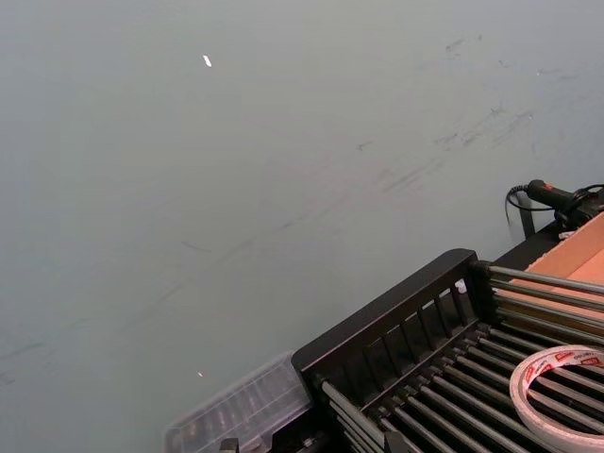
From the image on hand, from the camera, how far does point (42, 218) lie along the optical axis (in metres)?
0.379

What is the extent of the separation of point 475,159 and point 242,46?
0.375 m

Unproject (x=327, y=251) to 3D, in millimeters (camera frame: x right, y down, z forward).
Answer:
(29, 33, 499)

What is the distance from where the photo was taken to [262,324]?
0.494m

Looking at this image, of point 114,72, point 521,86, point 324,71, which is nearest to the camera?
point 114,72

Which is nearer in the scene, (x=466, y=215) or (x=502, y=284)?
(x=502, y=284)

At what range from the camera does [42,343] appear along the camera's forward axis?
1.355 feet

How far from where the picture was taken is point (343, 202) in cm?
48.8

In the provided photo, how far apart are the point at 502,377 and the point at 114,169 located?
0.438m

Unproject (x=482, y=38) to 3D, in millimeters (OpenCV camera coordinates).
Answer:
(238, -253, 498)

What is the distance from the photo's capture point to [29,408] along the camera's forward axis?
42.7 centimetres

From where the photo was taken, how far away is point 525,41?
1.754 ft

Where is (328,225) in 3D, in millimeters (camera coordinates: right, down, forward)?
(31, -2, 490)

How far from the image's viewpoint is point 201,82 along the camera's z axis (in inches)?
14.90

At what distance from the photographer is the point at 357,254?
0.520 meters

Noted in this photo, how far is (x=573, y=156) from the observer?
25.83 inches

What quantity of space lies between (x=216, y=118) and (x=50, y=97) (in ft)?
0.502

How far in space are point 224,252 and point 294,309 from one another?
5.06 inches

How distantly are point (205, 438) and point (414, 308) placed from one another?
281mm

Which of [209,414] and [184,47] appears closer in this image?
[184,47]

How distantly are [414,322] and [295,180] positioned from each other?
0.709 feet

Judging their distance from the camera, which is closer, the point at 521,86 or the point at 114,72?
the point at 114,72

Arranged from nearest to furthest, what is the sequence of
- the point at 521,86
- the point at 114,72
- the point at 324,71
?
the point at 114,72 → the point at 324,71 → the point at 521,86
